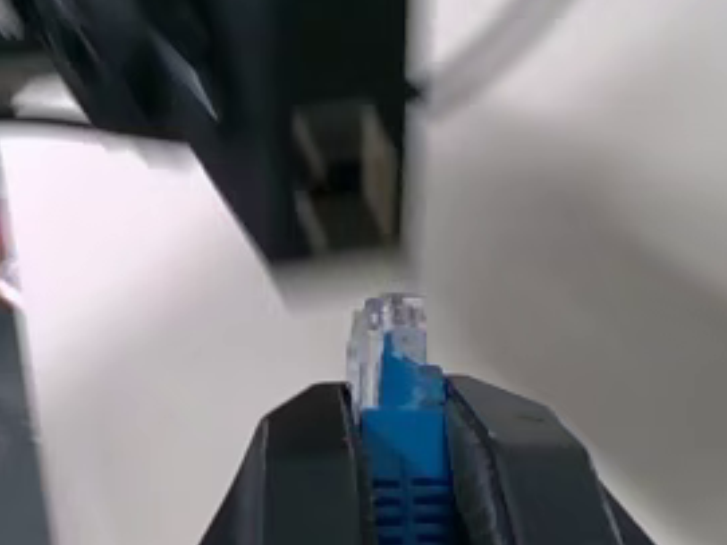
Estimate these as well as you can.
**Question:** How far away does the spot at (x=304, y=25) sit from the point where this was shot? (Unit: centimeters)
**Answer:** It's about 12.6 cm away.

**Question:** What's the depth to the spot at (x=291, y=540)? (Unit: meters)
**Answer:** That's 0.068 m.

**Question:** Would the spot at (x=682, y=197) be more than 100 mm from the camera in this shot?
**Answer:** yes

